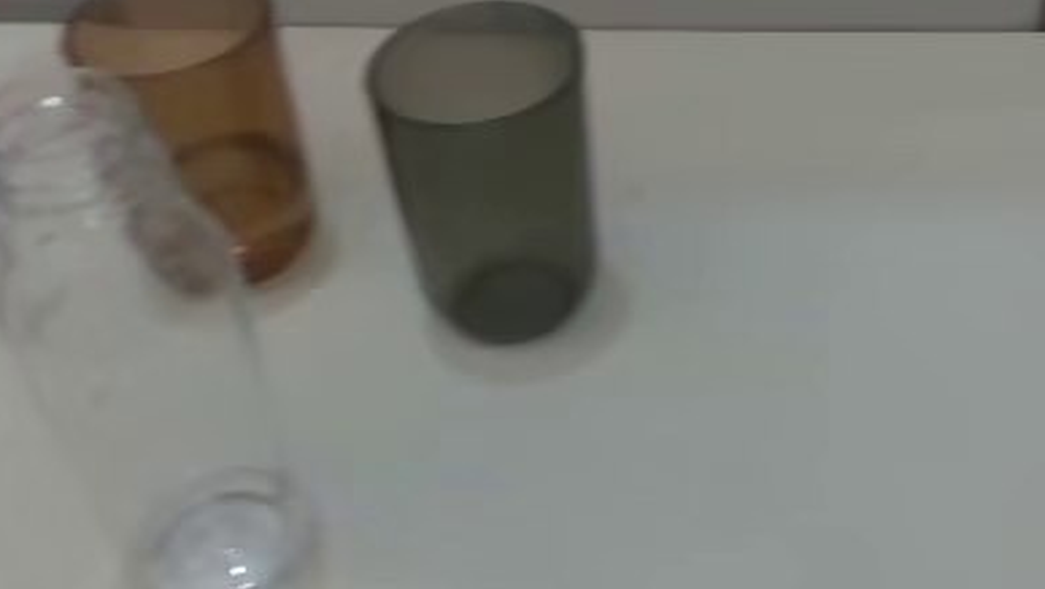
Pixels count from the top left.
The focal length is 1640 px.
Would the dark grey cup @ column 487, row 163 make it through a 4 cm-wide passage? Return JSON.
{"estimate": false}
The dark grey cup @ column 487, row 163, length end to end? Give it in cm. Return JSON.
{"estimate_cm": 11.2}
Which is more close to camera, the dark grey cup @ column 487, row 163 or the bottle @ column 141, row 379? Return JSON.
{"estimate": "bottle"}
